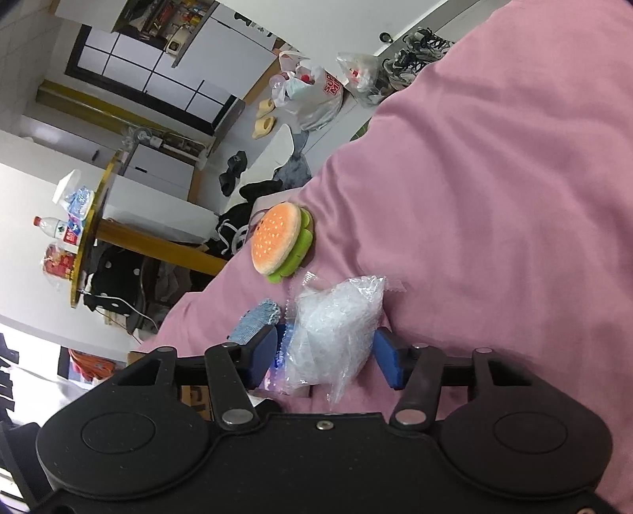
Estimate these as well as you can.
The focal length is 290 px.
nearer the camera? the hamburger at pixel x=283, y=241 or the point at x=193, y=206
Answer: The hamburger at pixel x=283, y=241.
